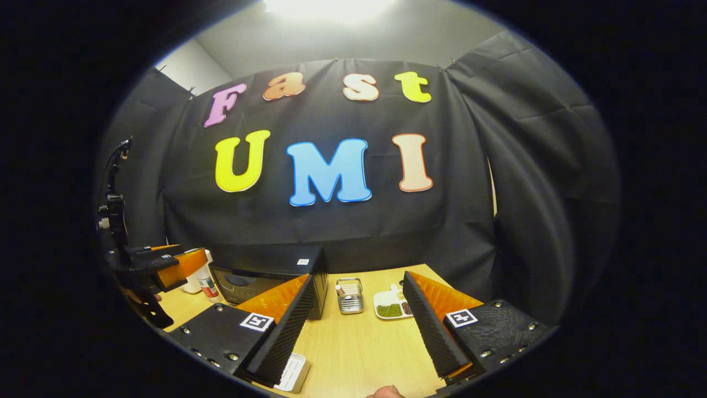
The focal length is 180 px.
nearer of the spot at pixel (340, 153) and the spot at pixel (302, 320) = spot at pixel (302, 320)
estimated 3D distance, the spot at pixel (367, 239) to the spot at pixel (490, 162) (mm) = 733
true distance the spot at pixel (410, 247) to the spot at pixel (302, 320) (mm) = 707
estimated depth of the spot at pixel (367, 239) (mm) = 722
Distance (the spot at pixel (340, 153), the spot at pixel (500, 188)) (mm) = 756
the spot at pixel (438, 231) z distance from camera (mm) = 736
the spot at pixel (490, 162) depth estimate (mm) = 661
